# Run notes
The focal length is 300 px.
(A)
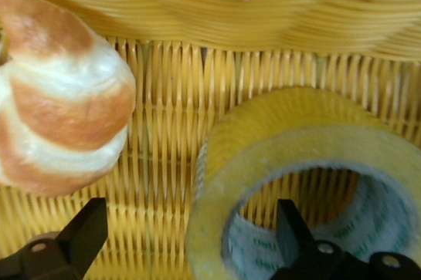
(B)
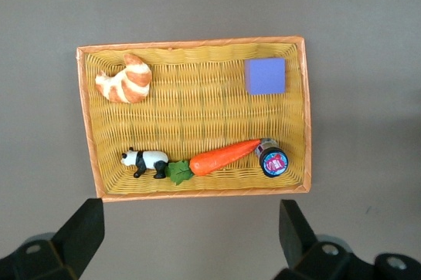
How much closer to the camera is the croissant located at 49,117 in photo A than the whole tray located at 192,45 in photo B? 409 millimetres
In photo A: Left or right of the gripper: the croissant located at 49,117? Left
